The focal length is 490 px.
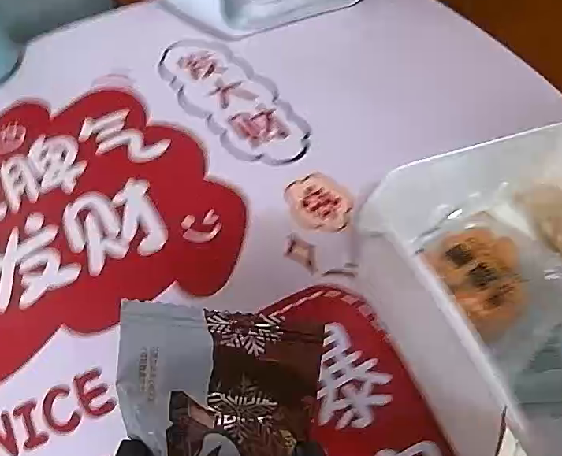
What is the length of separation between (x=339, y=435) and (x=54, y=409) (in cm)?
17.9

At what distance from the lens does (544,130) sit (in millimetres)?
340

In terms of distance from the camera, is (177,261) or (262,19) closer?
(177,261)

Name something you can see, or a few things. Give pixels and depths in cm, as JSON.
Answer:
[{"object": "white bin", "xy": [422, 178], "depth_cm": 30.4}]

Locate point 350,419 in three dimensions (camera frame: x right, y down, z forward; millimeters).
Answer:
(45, 115, 278)

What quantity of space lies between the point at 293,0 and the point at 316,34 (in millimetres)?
49

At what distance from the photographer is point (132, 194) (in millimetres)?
375

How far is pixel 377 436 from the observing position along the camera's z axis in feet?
0.895

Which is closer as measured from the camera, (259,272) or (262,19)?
(259,272)

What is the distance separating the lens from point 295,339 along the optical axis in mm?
123

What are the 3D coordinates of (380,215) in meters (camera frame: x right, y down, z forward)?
(0.063, -0.009, 0.305)

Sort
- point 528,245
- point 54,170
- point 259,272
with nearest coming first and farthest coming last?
point 528,245 → point 259,272 → point 54,170

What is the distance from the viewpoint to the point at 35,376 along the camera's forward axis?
0.901 feet

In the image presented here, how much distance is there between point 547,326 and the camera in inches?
9.97

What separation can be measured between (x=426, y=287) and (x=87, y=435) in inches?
8.44

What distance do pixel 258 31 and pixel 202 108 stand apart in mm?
159

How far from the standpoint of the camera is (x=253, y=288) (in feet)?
1.082

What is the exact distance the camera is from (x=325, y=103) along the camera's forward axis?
1.527ft
